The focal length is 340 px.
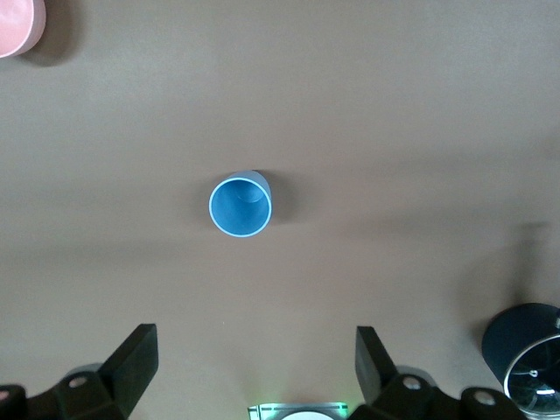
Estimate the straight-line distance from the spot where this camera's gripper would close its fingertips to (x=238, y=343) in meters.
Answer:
0.493

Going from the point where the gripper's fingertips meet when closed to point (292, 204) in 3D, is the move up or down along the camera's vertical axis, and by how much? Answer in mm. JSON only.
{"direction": "up", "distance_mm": 71}

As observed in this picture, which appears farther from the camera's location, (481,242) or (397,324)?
(397,324)

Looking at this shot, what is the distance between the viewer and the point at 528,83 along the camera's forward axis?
458 mm

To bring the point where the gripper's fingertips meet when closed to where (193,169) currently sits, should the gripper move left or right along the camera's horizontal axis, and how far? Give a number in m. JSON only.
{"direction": "left", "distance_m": 0.123}

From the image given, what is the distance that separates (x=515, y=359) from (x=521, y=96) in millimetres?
383

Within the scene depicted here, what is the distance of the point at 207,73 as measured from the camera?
1.539ft

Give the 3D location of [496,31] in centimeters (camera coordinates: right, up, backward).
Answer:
(28.1, 23.6, -43.9)

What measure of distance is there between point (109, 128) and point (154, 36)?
0.147 meters

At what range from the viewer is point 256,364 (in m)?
0.632

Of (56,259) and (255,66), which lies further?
(56,259)

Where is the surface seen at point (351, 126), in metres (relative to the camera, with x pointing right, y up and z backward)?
(0.099, 0.122, -0.485)

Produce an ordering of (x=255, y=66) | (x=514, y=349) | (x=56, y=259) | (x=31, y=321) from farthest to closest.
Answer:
1. (x=31, y=321)
2. (x=56, y=259)
3. (x=514, y=349)
4. (x=255, y=66)

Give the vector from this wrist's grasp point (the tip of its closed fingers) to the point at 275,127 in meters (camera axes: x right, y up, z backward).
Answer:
(0.001, 0.181, -0.326)

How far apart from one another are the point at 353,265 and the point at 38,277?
0.547m

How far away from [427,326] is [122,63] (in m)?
0.641

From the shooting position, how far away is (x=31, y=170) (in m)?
0.524

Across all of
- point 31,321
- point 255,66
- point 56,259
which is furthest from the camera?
point 31,321

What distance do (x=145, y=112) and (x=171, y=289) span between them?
29.4 centimetres

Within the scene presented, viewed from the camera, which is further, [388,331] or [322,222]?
[388,331]

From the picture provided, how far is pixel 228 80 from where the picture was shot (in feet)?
1.544

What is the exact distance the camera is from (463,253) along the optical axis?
0.543m

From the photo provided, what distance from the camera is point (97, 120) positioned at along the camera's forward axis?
1.624 ft

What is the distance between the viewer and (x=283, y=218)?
0.534 metres

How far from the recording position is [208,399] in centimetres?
66.5

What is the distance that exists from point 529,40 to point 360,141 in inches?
9.83

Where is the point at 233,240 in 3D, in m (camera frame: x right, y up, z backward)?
(-0.079, -0.047, -0.550)
